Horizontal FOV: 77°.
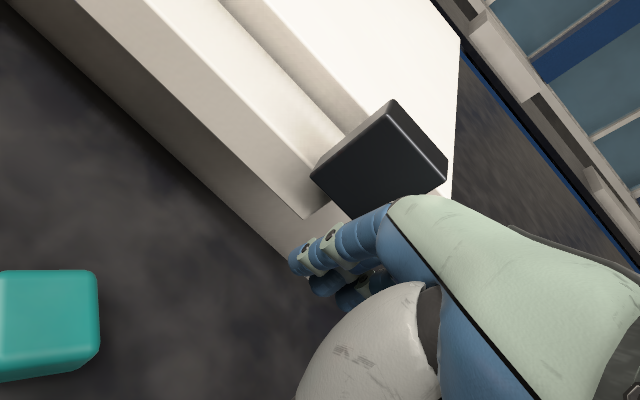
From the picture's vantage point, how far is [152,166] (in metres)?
0.27

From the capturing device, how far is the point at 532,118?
7.650 ft

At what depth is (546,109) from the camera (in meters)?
3.34

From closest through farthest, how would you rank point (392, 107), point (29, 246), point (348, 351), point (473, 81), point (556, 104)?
point (348, 351), point (392, 107), point (29, 246), point (473, 81), point (556, 104)

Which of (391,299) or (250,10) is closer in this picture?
(391,299)

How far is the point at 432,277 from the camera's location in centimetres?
8.0

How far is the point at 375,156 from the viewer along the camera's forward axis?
0.17 m

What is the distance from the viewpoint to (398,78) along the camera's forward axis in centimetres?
29.6

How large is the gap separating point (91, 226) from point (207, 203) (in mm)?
80

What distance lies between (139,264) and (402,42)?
27.7 centimetres

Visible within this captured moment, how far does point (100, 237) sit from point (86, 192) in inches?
1.13

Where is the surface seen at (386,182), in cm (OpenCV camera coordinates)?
(3.0, -0.8, 18.0)

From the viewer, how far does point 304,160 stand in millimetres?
199

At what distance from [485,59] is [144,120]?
2.33 metres

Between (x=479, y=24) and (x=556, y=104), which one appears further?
(x=556, y=104)

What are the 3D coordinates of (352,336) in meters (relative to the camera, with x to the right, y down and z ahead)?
(0.006, 0.026, 0.078)

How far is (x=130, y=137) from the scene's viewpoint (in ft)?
0.89

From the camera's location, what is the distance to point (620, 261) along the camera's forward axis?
4.569ft

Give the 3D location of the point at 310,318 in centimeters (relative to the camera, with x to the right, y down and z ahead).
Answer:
(-0.7, 8.7, 29.9)

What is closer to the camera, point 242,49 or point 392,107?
point 392,107

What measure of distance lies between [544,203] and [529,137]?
4.986 feet

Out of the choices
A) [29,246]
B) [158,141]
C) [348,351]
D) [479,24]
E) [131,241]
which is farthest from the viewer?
[479,24]

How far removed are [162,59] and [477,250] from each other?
0.566ft
